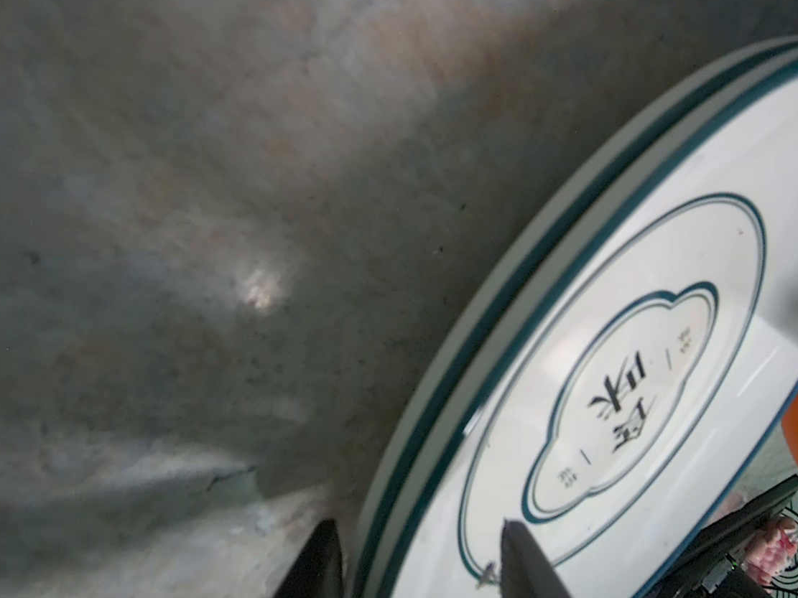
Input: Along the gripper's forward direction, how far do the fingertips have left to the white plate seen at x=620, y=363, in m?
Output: Estimated 0.050 meters.
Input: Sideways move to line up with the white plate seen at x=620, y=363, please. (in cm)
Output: 5.9 centimeters right, approximately.
